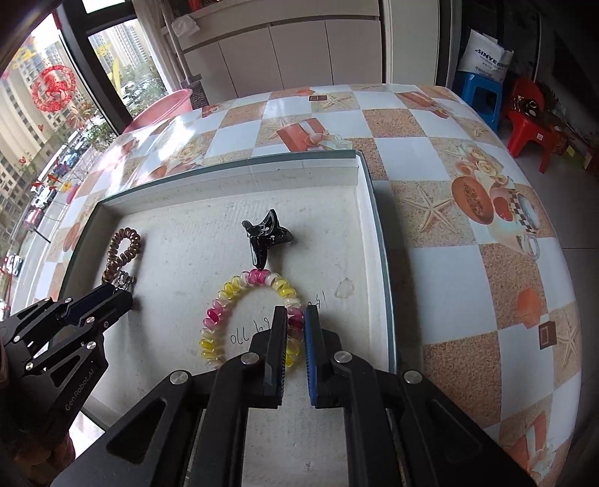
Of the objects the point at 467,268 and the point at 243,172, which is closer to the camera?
the point at 467,268

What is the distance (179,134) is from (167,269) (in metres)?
0.25

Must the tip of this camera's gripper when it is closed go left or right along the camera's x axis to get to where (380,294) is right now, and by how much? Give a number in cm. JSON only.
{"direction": "right", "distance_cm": 4.3}

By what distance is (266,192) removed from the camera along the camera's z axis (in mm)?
185

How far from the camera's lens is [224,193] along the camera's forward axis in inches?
7.47

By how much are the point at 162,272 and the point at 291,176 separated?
0.13 metres

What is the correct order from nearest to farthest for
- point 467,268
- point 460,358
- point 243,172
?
point 460,358
point 467,268
point 243,172

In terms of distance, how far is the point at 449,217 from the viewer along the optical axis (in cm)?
14.8

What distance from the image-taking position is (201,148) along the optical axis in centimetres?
25.2

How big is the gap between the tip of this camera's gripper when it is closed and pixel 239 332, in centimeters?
3.6

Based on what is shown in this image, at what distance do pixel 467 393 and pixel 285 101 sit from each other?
37.7 centimetres

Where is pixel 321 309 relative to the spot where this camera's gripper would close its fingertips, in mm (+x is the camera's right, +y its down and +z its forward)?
(16, -5, 4)

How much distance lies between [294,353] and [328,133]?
0.707ft

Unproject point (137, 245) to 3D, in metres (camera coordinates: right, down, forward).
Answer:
(-0.146, -0.010, 0.180)

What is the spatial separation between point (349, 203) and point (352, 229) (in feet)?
0.08

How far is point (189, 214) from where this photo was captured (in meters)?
0.19

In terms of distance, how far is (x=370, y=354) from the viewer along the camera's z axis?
115 mm

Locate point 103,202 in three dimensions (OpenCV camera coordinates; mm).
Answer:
(-224, -63, 198)

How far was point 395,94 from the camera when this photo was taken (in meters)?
0.25

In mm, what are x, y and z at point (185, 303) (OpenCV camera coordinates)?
(-77, 34, 149)

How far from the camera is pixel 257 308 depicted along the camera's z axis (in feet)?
0.46

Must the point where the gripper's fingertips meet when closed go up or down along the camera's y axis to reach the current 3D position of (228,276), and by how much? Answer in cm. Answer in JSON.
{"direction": "up", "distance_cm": 2.2}

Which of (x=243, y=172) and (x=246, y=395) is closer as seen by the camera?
(x=246, y=395)

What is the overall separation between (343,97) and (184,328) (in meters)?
0.33

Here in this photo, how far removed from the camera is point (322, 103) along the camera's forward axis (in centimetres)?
25.9

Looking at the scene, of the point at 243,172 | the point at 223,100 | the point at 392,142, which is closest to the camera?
the point at 243,172

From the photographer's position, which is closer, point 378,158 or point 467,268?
point 467,268
